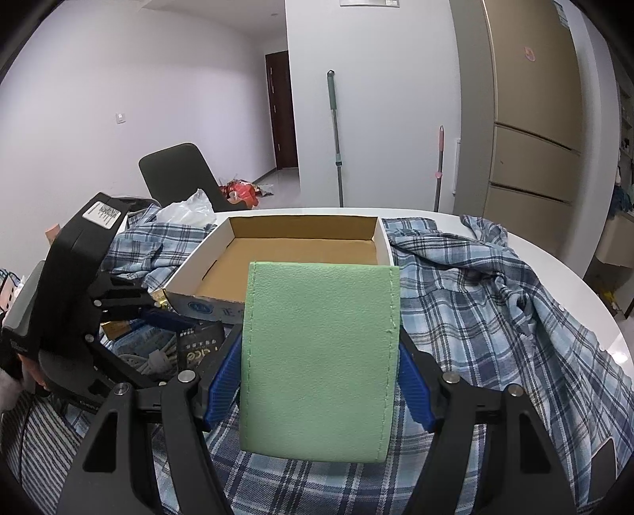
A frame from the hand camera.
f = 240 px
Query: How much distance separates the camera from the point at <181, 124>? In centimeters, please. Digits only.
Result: 178.7
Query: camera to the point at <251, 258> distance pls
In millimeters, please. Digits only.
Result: 343
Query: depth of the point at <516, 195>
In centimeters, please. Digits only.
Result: 72.5
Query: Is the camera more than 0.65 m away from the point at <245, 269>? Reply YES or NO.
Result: NO
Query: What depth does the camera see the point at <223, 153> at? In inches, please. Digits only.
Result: 101.6
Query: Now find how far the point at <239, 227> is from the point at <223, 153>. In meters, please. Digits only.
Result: 2.728
